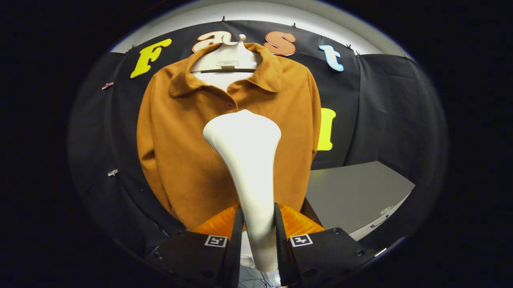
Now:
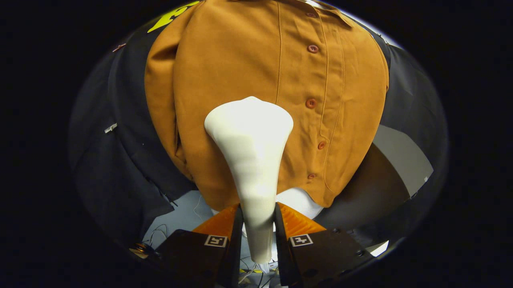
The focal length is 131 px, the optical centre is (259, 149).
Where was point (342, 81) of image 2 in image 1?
hidden
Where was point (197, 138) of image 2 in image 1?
[179, 207]
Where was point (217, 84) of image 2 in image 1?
[181, 183]
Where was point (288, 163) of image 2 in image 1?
hidden
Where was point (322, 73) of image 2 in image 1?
hidden
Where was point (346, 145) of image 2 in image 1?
hidden
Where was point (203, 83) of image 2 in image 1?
[174, 182]
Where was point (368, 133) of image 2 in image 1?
[298, 195]
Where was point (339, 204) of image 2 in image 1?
hidden
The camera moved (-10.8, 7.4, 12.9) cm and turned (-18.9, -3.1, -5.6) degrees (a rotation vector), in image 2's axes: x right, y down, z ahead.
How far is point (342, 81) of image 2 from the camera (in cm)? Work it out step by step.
Same point in image 1: hidden, so can't triangulate
Depth ≈ 13.8 cm
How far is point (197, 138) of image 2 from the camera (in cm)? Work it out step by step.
Same point in image 1: (179, 207)
Lens distortion: too large to triangulate
Depth ≈ 17.3 cm
